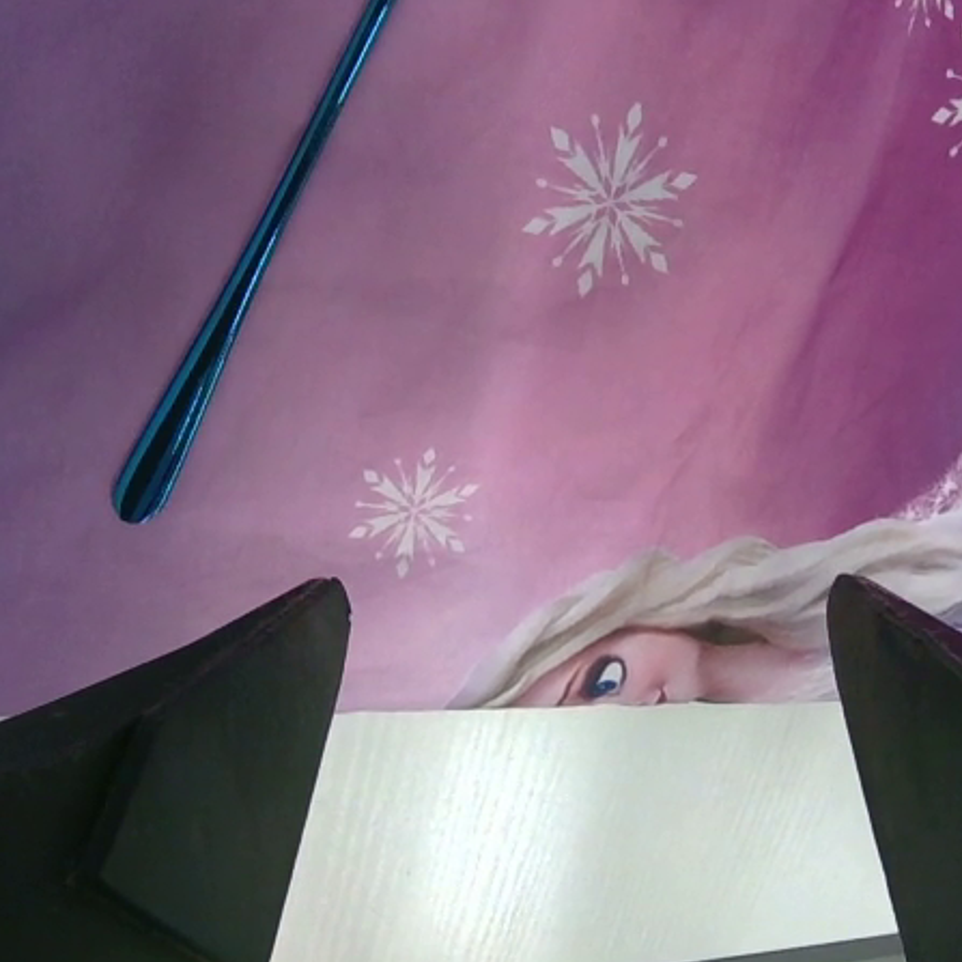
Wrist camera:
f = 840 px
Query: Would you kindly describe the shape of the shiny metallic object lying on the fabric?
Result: It is long and thin, widening gradually towards a rounded end.
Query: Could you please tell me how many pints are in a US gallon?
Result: 8 pints
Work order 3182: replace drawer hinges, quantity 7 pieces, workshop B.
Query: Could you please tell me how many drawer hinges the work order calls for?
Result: The work order calls for 7 pieces.
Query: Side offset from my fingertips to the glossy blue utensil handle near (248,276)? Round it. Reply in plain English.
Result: Roughly 3 in to the left.
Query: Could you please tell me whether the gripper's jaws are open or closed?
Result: Open
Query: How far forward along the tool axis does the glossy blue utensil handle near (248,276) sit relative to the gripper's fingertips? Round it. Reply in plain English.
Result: 3 in more.
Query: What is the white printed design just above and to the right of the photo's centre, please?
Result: A snowflake
